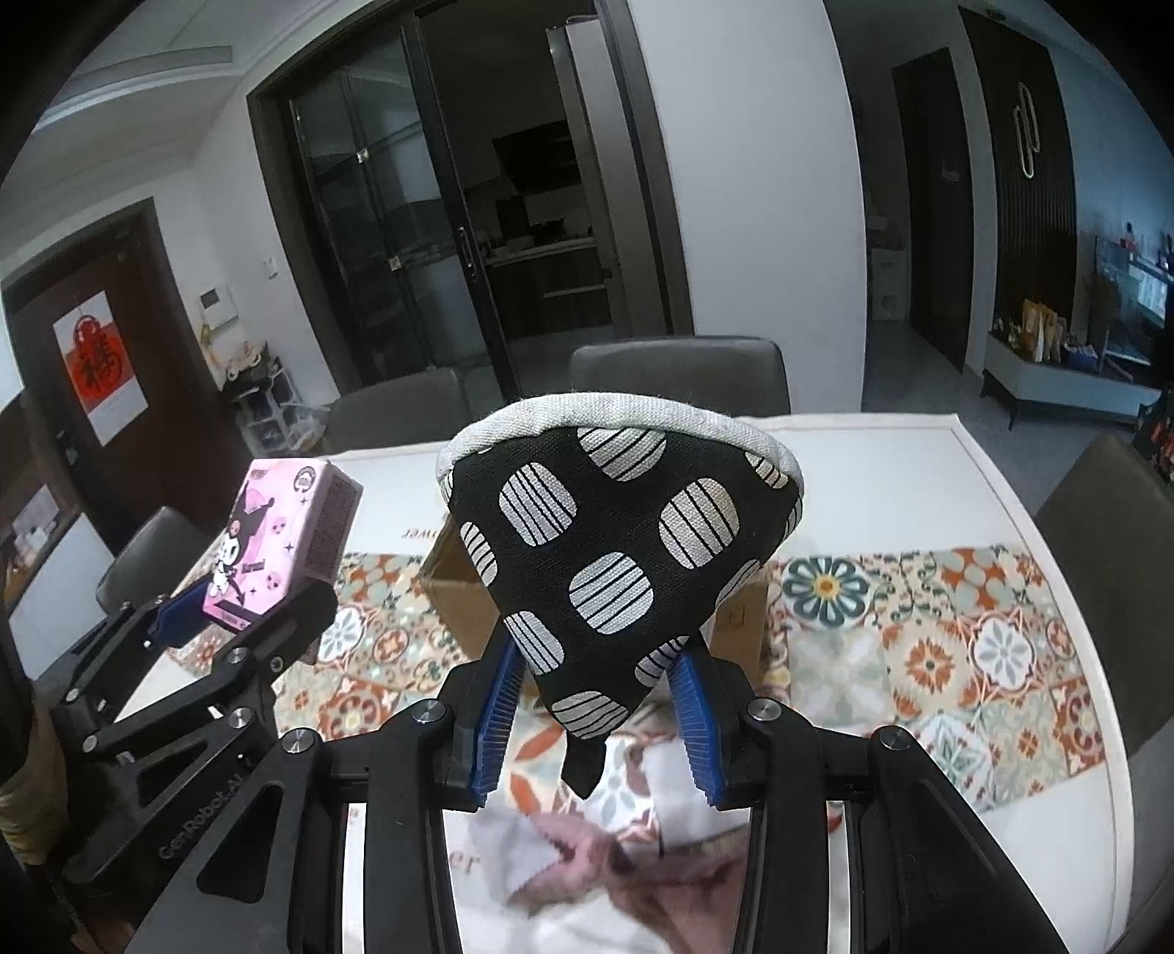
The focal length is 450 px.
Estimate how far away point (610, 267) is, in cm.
152.0
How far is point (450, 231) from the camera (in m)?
1.385
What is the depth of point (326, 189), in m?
1.277
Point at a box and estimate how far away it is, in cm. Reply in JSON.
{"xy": [291, 518], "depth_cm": 13.0}
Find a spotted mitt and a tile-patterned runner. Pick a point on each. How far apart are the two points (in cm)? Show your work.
Spotted mitt: pixel (609, 518), depth ≈ 9.5 cm
Tile-patterned runner: pixel (952, 643), depth ≈ 30.4 cm
Difference across the image ≈ 34.8 cm
Depth difference = 30.4 - 9.5 = 20.9 cm
Total distance = √(difference across the image² + depth difference²) = √(34.8² + 20.9²) = 40.6 cm
